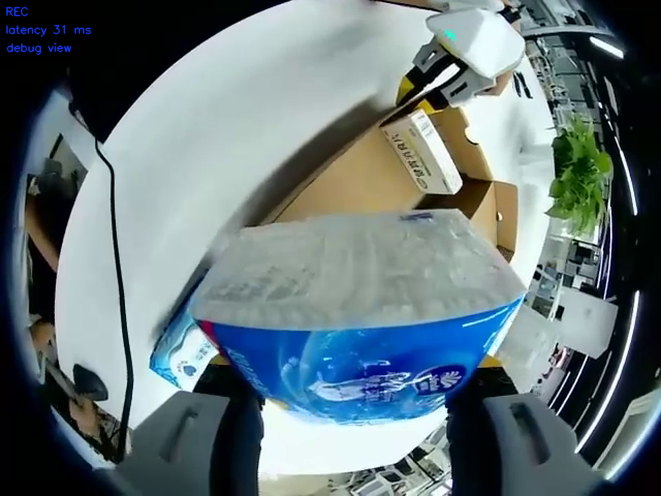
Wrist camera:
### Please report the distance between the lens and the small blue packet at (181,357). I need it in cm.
From where the picture was taken, the small blue packet at (181,357) is about 14.7 centimetres away.

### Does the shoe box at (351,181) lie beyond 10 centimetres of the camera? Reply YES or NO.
YES

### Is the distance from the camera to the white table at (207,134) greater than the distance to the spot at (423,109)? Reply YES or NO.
NO

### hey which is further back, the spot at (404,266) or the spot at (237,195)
Comparing the spot at (404,266) with the spot at (237,195), the object at greater depth is the spot at (237,195).

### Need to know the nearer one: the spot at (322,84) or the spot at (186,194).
When the spot at (322,84) and the spot at (186,194) are compared by distance to the camera, the closer is the spot at (186,194).

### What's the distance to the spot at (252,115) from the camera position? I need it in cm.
Seen from the camera, the spot at (252,115) lies at a depth of 19.1 centimetres.

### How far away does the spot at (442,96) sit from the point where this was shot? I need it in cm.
The camera depth at the spot at (442,96) is 18.1 centimetres.

